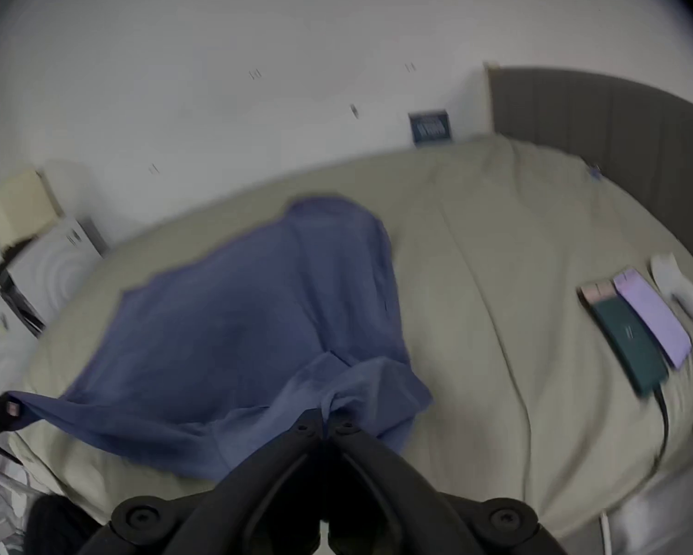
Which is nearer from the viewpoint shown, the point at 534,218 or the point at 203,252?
the point at 534,218

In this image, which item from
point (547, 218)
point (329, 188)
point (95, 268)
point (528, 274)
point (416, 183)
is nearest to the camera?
point (528, 274)

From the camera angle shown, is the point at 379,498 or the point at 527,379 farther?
the point at 527,379

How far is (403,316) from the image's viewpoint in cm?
29.5

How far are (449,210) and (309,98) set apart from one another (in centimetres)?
84.1

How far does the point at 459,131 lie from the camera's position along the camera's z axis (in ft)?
3.326

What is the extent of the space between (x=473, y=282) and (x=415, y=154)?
2.065 feet

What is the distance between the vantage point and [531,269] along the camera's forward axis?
12.00 inches

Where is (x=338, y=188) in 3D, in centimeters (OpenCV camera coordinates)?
(-1.8, -23.4, 66.5)

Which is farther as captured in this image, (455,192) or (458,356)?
(455,192)

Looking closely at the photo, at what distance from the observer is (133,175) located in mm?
996

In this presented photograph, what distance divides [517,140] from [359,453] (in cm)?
104.0

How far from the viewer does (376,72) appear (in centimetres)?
86.5

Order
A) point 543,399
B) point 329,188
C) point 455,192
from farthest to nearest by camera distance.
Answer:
1. point 329,188
2. point 455,192
3. point 543,399

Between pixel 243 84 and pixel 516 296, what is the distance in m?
1.182

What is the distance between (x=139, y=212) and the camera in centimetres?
112.5

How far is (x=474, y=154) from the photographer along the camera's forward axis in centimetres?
67.3

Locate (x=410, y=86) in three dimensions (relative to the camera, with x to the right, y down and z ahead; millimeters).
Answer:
(279, -804, 903)

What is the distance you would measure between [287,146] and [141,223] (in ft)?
3.085

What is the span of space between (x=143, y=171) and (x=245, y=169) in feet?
1.881

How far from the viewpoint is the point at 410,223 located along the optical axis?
44.3cm

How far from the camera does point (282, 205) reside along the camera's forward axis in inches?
26.51

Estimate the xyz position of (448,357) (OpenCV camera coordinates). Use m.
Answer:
(0.104, 0.078, 0.243)
